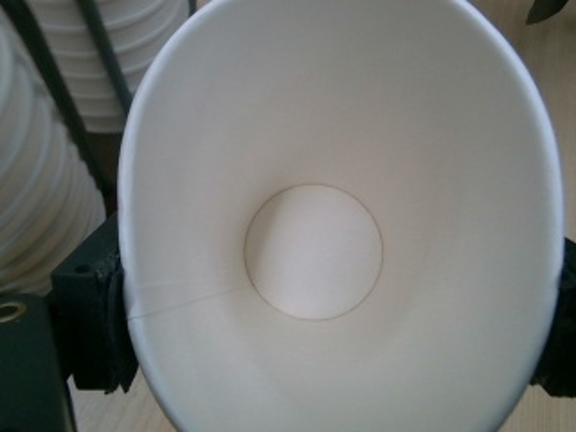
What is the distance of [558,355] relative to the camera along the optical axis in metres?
0.070

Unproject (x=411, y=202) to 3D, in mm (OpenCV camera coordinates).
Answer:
(32, -4, 104)

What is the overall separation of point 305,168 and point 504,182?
0.220ft

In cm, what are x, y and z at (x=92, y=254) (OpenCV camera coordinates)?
(-3.6, 0.7, 7.0)

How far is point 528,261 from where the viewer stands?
74 millimetres

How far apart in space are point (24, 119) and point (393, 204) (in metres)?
0.111

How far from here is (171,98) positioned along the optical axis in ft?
0.250

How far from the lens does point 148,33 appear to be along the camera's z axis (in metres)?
0.164

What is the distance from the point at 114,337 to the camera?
6.9 cm

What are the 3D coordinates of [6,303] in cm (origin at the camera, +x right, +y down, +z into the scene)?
(-4.8, 1.5, 6.3)

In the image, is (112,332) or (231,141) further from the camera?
(231,141)

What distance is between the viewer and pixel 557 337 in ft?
0.228

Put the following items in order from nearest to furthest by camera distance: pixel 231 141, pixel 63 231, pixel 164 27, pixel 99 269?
1. pixel 99 269
2. pixel 231 141
3. pixel 63 231
4. pixel 164 27

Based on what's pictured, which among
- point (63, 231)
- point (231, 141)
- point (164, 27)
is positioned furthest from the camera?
point (164, 27)

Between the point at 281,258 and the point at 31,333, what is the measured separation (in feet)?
0.296

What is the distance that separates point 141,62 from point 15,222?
9.1 cm

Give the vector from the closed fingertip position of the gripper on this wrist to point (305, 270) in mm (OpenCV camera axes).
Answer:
(0, 13, 25)

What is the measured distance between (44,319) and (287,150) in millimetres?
78

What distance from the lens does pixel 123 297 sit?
0.235 ft

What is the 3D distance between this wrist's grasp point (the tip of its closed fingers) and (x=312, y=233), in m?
0.029

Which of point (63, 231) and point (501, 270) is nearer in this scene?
point (501, 270)

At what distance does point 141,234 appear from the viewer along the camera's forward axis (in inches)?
2.92

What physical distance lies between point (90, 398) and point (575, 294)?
18.5cm

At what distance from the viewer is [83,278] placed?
0.063m

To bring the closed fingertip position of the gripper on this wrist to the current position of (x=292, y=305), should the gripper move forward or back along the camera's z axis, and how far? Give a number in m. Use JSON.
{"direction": "forward", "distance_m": 0.021}

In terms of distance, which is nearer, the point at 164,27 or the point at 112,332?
the point at 112,332

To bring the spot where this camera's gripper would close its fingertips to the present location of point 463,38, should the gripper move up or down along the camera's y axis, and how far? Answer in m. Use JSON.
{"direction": "up", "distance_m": 0.041}
